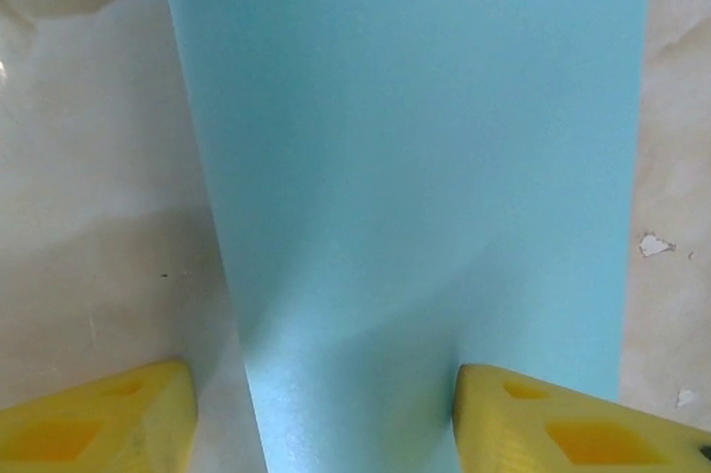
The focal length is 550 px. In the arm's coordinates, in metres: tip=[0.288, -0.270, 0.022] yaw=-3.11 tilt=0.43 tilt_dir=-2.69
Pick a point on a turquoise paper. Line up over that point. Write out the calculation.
Turquoise paper: pixel (409, 25)
Going straight down, the gripper lands at: (323, 389)
Offset right in the picture ≈ 0.014 m
Offset up in the picture ≈ 0.060 m
Picture right, in the arm's axes = (cos(yaw), sin(yaw)) = (cos(-3.11), sin(-3.11)) = (-1.000, -0.032)
Picture up, in the arm's axes = (-sin(yaw), cos(yaw)) = (0.032, -1.000)
Move = offset right * picture right + offset up * picture up = 0.014 * (-1.000, -0.032) + 0.060 * (0.032, -1.000) = (-0.012, -0.060) m
Target = tip + move = (0.288, -0.270) + (-0.012, -0.060) = (0.276, -0.330) m
Length of the move = sqrt((-0.012)^2 + (-0.060)^2) = 0.061 m
Lined up before moving (within 0.02 m)? 0.061 >= 0.02, so no
